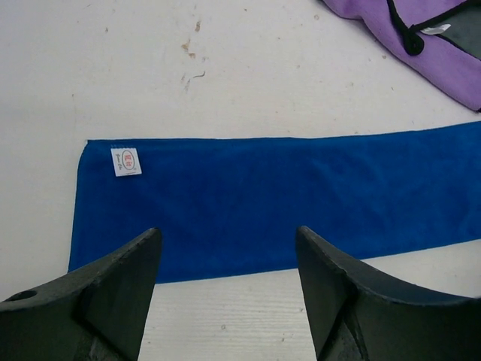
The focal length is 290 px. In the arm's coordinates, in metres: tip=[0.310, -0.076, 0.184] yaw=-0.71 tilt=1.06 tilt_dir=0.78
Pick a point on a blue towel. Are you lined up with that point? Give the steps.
Blue towel: pixel (228, 201)
Going straight down, the gripper lands at: (212, 238)
Offset right in the image ~ 0.016 m
Offset up in the image ~ 0.040 m
Image right, in the arm's axes = (cos(yaw), sin(yaw)) = (cos(-0.71), sin(-0.71)) = (0.758, -0.652)
Image up, in the arm's axes = (-sin(yaw), cos(yaw)) = (0.652, 0.758)
Move = offset right * image right + offset up * image up = 0.016 * (0.758, -0.652) + 0.040 * (0.652, 0.758) = (0.038, 0.020) m
New position = tip + move = (0.310, -0.076) + (0.038, 0.020) = (0.348, -0.056) m
Distance to move = sqrt(0.038**2 + 0.020**2) = 0.043 m
Lined up (within 0.02 m)? 0.043 >= 0.02, so no
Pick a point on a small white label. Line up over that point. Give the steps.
Small white label: pixel (124, 157)
Going straight down, the gripper lands at: (212, 238)
Offset right in the image ~ -0.097 m
Offset up in the image ~ 0.084 m
Image right, in the arm's axes = (cos(yaw), sin(yaw)) = (cos(-0.71), sin(-0.71)) = (0.758, -0.652)
Image up, in the arm's axes = (-sin(yaw), cos(yaw)) = (0.652, 0.758)
Move = offset right * image right + offset up * image up = -0.097 * (0.758, -0.652) + 0.084 * (0.652, 0.758) = (-0.019, 0.127) m
New position = tip + move = (0.310, -0.076) + (-0.019, 0.127) = (0.291, 0.051) m
Distance to move = sqrt((-0.019)**2 + 0.127**2) = 0.128 m
Lined up to begin with (within 0.02 m)? 0.128 >= 0.02, so no
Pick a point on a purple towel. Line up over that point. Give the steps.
Purple towel: pixel (453, 69)
Going straight down, the gripper lands at: (212, 238)
Offset right in the image ~ 0.326 m
Offset up in the image ~ 0.231 m
Image right, in the arm's axes = (cos(yaw), sin(yaw)) = (cos(-0.71), sin(-0.71)) = (0.758, -0.652)
Image up, in the arm's axes = (-sin(yaw), cos(yaw)) = (0.652, 0.758)
Move = offset right * image right + offset up * image up = 0.326 * (0.758, -0.652) + 0.231 * (0.652, 0.758) = (0.398, -0.037) m
New position = tip + move = (0.310, -0.076) + (0.398, -0.037) = (0.708, -0.113) m
Distance to move = sqrt(0.398**2 + (-0.037)**2) = 0.400 m
Lined up to begin with (within 0.02 m)? 0.400 >= 0.02, so no
